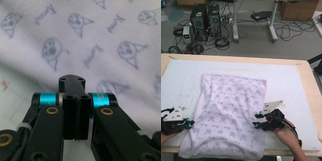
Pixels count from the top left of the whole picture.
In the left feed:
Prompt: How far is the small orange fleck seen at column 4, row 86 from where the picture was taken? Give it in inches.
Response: 4.8in

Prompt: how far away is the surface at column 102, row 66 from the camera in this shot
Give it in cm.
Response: 13.9cm

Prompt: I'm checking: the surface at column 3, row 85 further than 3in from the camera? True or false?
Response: true

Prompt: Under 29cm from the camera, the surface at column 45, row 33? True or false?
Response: true

